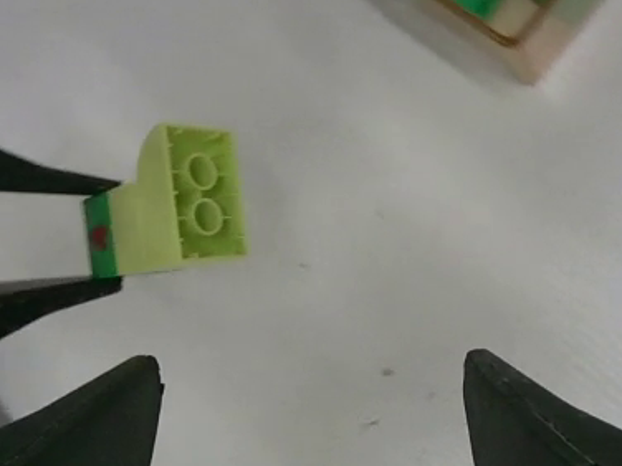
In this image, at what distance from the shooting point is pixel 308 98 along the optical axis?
0.35 m

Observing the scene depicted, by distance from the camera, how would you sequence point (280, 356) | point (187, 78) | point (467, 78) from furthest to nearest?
point (187, 78), point (280, 356), point (467, 78)

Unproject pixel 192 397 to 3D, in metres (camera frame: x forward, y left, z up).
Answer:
(0.367, 0.067, -0.093)

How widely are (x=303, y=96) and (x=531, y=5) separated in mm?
120

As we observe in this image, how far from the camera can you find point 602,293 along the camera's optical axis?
0.918ft

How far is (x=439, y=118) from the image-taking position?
0.32 m

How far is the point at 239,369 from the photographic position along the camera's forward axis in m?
0.36

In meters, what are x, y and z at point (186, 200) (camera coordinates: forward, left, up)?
(0.227, 0.043, 0.011)

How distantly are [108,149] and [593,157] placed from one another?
0.28m

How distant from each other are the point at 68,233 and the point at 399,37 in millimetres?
235

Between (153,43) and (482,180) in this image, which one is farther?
(153,43)

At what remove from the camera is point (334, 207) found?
1.110 ft

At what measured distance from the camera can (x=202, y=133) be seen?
9.24 inches

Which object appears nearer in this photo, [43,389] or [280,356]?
[280,356]

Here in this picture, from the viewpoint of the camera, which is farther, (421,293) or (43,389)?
(43,389)

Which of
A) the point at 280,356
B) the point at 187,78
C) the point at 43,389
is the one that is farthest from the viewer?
the point at 43,389

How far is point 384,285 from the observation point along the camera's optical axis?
32.3 centimetres

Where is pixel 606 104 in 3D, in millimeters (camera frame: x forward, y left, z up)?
(286, -130, 56)

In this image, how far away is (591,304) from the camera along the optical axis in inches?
11.08

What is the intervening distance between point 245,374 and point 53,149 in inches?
7.71

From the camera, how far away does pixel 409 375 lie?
31.5 cm

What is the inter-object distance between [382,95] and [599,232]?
0.406 ft

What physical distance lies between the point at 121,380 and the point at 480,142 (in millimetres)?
229
